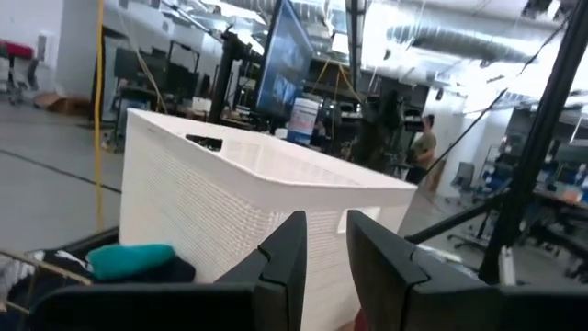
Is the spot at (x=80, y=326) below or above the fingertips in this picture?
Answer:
below
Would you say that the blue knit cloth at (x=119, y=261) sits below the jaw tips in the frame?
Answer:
yes
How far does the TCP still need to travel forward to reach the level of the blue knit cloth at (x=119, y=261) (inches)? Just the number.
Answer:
4.0
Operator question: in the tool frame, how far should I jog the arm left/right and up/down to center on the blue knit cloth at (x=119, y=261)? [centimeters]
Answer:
15.3 to the left / 9.7 down
